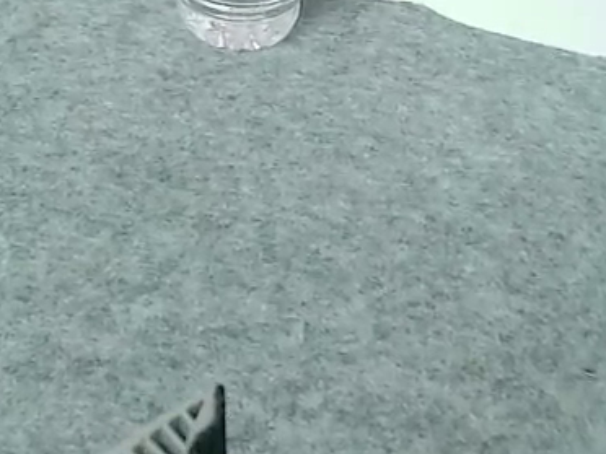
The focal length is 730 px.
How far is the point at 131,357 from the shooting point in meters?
0.230

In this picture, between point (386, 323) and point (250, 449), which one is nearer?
point (250, 449)

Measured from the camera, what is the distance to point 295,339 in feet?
0.796

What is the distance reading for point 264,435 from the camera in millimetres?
215

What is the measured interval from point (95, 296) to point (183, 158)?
8.1 cm

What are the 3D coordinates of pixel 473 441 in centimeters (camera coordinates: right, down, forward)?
(5.2, 6.5, 22.1)

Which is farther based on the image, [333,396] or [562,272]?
[562,272]

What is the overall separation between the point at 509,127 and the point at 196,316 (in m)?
0.180

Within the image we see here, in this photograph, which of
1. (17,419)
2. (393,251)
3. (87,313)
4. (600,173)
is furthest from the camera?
(600,173)

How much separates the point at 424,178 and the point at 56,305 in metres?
0.158

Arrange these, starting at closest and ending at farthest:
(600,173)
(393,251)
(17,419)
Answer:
1. (17,419)
2. (393,251)
3. (600,173)

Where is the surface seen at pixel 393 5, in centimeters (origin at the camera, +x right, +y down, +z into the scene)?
(4.9, -12.0, 41.4)

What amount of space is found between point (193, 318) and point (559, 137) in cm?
19.5

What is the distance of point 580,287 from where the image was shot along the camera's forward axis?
27.5cm

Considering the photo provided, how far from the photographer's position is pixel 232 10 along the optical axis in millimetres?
358

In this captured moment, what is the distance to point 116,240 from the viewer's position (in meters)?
0.267

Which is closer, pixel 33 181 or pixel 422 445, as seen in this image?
pixel 422 445

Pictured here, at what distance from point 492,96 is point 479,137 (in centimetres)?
3.5

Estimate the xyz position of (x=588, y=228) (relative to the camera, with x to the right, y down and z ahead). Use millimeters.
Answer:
(114, 1, 299)

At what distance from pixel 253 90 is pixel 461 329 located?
0.513ft

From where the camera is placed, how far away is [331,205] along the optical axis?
293mm

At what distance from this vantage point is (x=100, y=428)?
0.211m

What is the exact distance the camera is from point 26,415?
21.2 centimetres
